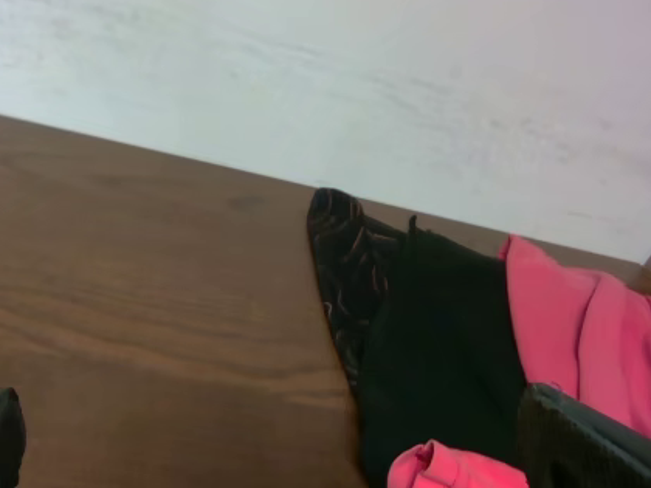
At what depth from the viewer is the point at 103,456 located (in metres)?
0.25

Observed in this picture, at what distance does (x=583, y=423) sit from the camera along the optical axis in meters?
0.08

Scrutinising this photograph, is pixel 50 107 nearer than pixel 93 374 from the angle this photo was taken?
No

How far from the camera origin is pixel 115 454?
249 millimetres

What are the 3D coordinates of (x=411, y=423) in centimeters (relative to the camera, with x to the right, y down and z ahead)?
(5.1, 11.0, 31.5)

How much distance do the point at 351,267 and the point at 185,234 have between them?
155 mm

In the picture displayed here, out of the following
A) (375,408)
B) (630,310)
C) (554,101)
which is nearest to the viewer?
(375,408)

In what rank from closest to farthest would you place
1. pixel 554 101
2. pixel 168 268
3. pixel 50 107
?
pixel 168 268, pixel 50 107, pixel 554 101

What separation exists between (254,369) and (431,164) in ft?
1.30

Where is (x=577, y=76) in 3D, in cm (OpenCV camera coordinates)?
(28.5, -19.2, 61.0)

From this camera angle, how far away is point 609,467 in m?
0.07

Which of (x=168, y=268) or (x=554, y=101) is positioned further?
(x=554, y=101)

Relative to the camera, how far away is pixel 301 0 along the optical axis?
0.53m

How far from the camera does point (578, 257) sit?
2.306 ft

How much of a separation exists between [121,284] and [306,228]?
214 millimetres

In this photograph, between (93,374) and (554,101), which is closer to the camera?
(93,374)

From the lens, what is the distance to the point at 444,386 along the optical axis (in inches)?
14.08

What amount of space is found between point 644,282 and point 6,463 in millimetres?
771

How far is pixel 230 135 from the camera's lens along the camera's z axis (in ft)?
1.93

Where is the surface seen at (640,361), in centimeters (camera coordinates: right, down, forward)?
(25.2, 9.5, 43.6)

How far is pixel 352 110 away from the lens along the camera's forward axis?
23.39 inches

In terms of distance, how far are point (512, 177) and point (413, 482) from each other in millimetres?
503

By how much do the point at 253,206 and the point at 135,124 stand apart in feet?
0.59
